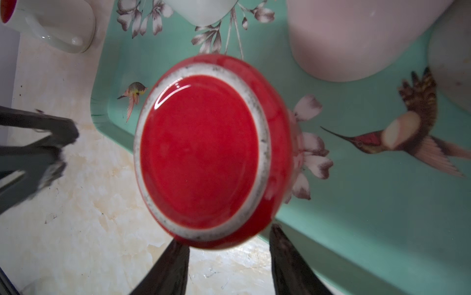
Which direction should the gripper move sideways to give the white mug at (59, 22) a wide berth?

Right.

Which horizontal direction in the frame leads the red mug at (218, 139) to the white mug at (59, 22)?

Left.

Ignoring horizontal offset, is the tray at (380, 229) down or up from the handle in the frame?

Down.

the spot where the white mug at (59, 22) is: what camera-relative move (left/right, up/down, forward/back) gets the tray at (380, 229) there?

Left: 347 millimetres, up: 216 millimetres and forward: 125 millimetres.

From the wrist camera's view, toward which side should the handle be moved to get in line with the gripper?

Right.

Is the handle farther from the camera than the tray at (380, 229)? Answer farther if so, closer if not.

Farther.

